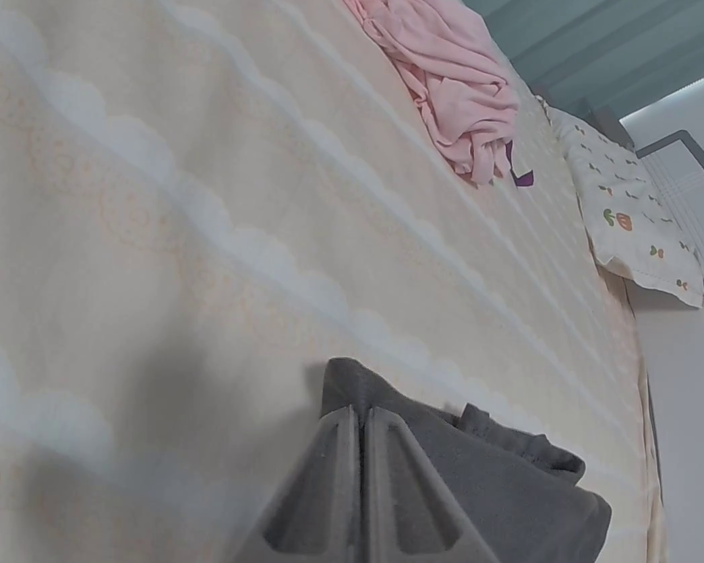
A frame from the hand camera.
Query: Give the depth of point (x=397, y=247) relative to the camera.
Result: Point (x=397, y=247) appears at a camera distance of 0.182m.
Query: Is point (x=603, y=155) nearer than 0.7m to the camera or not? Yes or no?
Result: no
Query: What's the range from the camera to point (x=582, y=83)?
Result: From the lens, point (x=582, y=83) is about 1.189m away.
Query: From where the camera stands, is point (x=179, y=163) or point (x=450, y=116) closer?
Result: Comparing how far point (x=179, y=163) and point (x=450, y=116) are from the camera, the nearer is point (x=179, y=163).
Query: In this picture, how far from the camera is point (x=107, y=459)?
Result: From the viewpoint of this photo, point (x=107, y=459) is 0.075m away.
